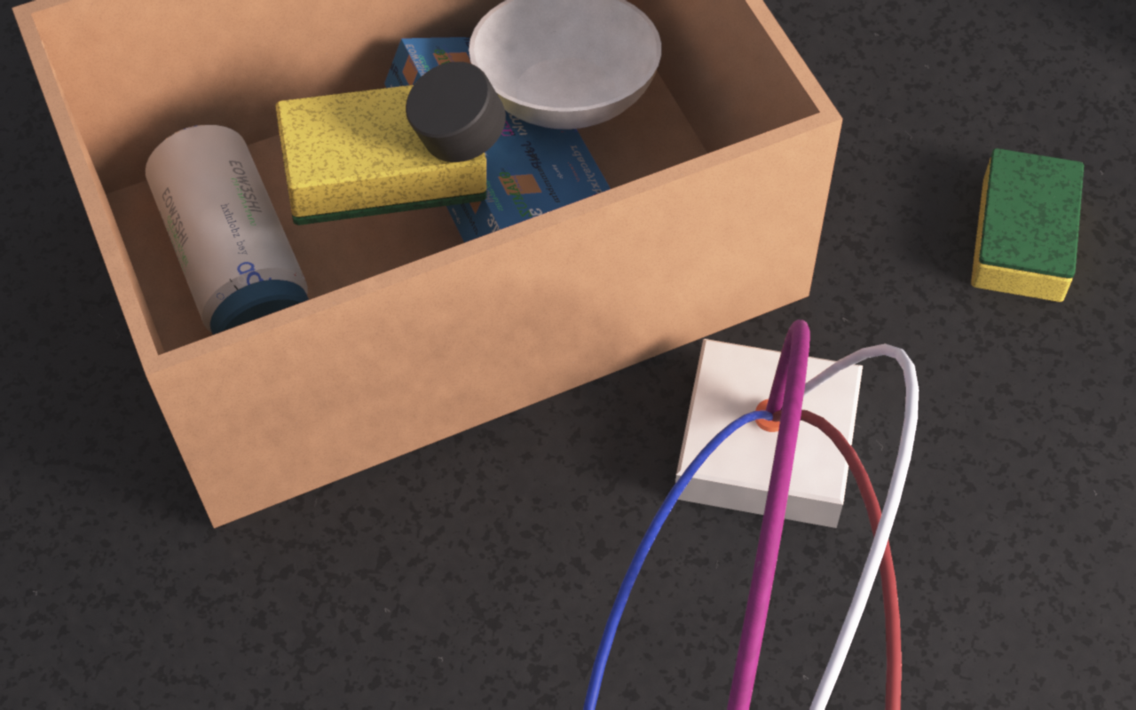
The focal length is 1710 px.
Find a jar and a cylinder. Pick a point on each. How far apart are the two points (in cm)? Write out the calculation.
Jar: pixel (224, 227), depth ≈ 99.5 cm
Cylinder: pixel (455, 112), depth ≈ 93.8 cm
Difference across the image ≈ 15.1 cm
Depth difference = 99.5 - 93.8 = 5.7 cm
Distance = √(difference across the image² + depth difference²) = √(15.1² + 5.7²) = 16.1 cm
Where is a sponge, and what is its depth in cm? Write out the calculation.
Location: (1028, 224)
Edge pixels: (1020, 295), (1037, 155)
Size in pixels = √((1037 - 1020)² + (295 - 155)²) = 141 px
Real size ≈ 9.1 cm
Distance from the camera = focal length × real size / size in pixels = 1710 × 9.1 / 141 = 110.4 cm
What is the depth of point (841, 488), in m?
0.938
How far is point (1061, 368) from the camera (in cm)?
101.5
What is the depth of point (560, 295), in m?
0.924
